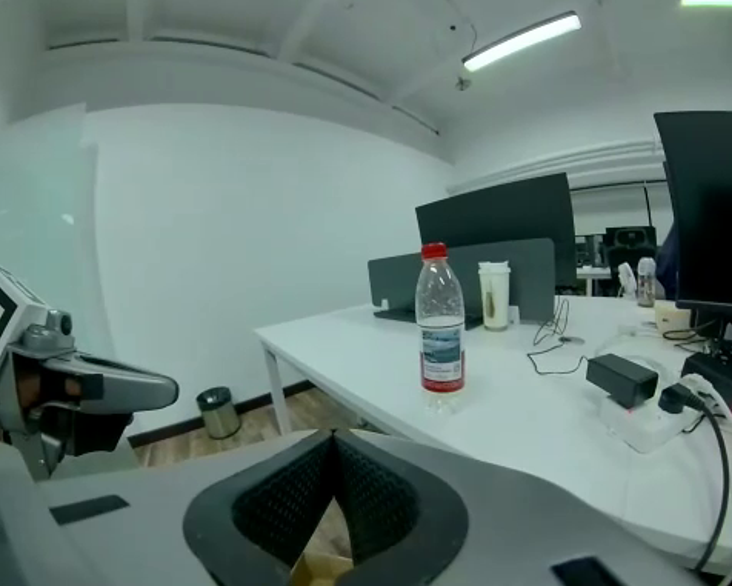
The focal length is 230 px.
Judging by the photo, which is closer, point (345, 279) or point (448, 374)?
point (448, 374)

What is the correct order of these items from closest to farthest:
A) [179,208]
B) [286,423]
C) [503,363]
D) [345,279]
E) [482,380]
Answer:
[482,380], [503,363], [286,423], [179,208], [345,279]

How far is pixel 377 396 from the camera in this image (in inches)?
14.53

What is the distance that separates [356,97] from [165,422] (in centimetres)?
353.0

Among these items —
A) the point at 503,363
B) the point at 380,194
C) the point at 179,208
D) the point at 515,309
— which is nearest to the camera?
the point at 503,363

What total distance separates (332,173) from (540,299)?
6.444ft

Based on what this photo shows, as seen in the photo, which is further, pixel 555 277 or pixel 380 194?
pixel 380 194

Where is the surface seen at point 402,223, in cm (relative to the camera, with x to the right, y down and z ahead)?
(40.2, -76.4, 254.6)

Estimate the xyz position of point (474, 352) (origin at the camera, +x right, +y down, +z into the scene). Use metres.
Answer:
(0.250, 0.133, 0.504)

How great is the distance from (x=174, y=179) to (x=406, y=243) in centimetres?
222.0

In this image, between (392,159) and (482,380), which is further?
(392,159)

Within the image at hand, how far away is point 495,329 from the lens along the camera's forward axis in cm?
62.5

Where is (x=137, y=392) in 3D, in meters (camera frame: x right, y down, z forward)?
(-0.169, 0.072, 0.117)

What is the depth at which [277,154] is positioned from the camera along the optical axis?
5.551 feet

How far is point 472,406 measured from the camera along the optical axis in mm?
304

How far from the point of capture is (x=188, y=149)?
1.27 m

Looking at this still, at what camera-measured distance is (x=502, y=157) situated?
2735mm

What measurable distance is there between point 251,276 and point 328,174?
114.4 centimetres

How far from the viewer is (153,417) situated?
3.525 feet

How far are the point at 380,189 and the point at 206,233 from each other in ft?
5.62

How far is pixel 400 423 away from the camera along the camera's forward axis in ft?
0.97

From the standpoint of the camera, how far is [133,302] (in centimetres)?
107.1

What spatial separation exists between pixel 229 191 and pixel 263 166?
1.140ft
